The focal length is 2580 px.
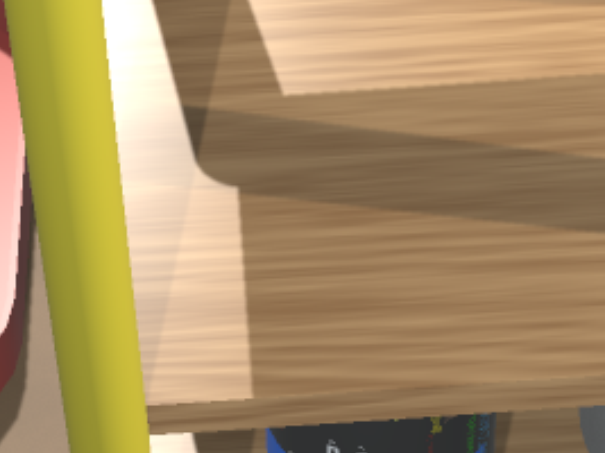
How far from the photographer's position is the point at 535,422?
0.787 meters

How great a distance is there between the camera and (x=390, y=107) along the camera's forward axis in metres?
0.634

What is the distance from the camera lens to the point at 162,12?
66.0 cm

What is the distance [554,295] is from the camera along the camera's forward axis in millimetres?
590

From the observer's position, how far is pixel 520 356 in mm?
577

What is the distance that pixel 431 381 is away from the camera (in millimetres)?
573
